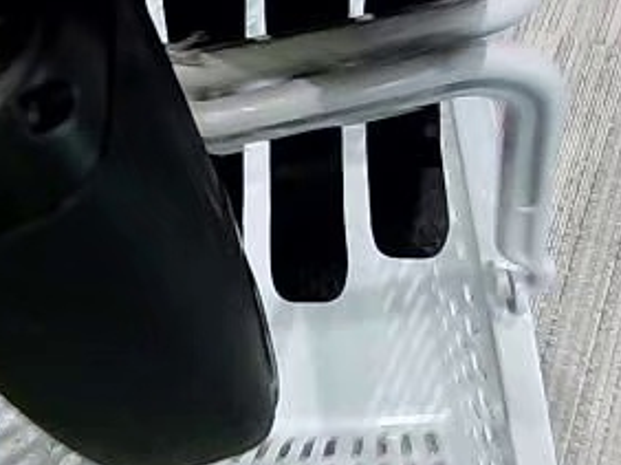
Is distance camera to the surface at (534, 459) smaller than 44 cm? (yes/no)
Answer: Yes.
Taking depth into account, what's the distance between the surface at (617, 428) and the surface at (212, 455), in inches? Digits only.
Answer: 23.9
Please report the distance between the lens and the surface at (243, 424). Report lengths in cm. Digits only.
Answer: 9.9
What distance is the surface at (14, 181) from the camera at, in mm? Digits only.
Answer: 55
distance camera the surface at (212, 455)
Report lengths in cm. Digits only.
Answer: 9.9
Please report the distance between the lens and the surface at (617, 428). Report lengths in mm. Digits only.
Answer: 620
